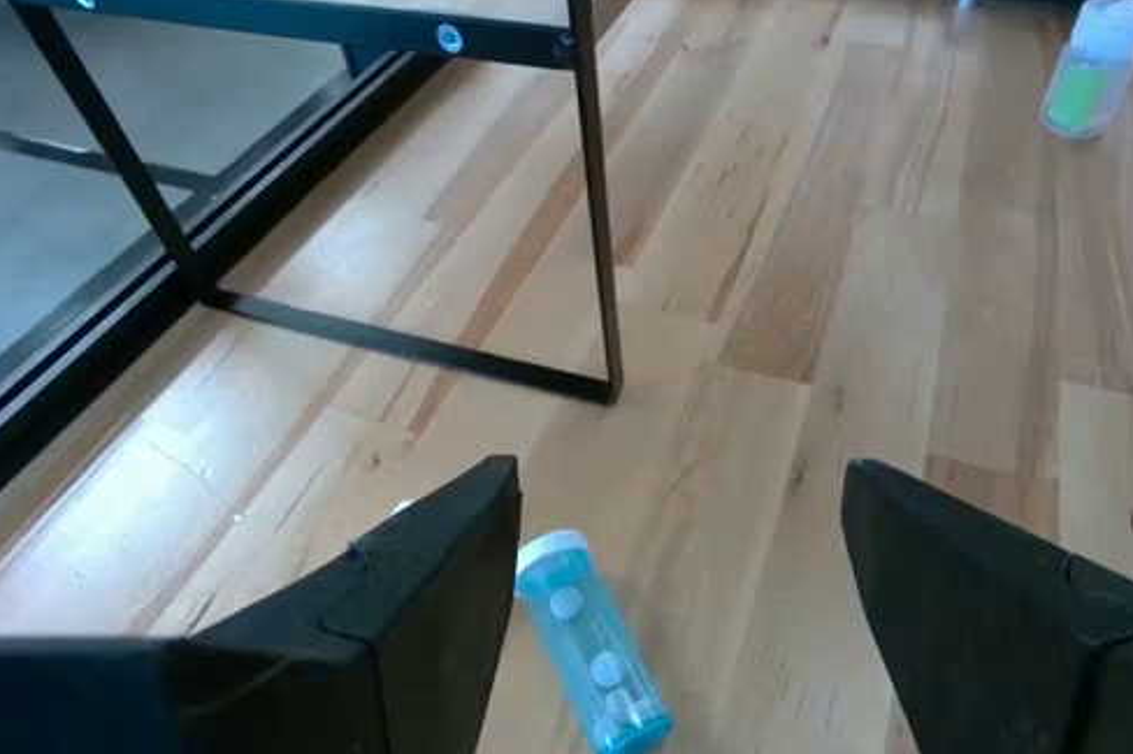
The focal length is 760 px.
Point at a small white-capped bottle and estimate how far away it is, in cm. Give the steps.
Pixel: (1117, 17)
Edge pixels: (1064, 53), (1128, 79)
Apparent size = √((1128 − 1064)² + (79 − 53)²) = 69 px
True size ≈ 3.2 cm
Depth = focal length × true size ÷ apparent size = 760 × 3.2 ÷ 69 = 35.2 cm
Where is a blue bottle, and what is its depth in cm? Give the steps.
Pixel: (628, 720)
Edge pixels: (556, 663), (624, 629)
Apparent size = √((624 − 556)² + (663 − 629)²) = 76 px
True size ≈ 2.1 cm
Depth = focal length × true size ÷ apparent size = 760 × 2.1 ÷ 76 = 21.0 cm
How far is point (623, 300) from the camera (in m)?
0.321
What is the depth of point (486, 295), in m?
0.327
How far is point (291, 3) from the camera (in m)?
0.198
